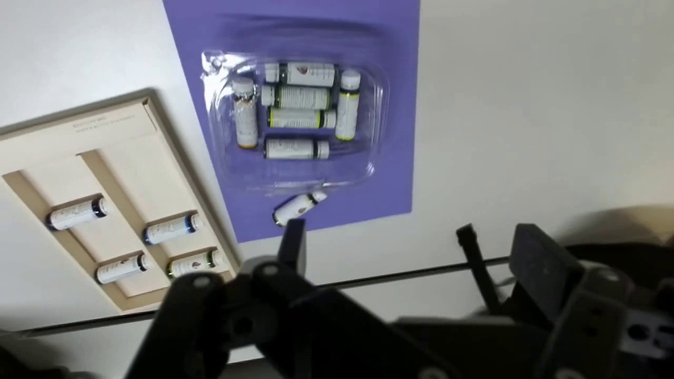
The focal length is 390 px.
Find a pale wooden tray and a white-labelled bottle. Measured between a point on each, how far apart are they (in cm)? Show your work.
Pale wooden tray: at (78, 158), depth: about 42.3 cm
White-labelled bottle: at (349, 83), depth: about 41.6 cm
Offset in the image plane: about 30.8 cm
Depth offset = 42.3 - 41.6 = 0.7 cm
Total distance = sqrt(offset in the image plane^2 + depth offset^2) = sqrt(30.8^2 + 0.7^2) = 30.8 cm
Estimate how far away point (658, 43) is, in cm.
49.0
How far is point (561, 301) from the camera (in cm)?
12.9
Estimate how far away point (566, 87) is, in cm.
50.2
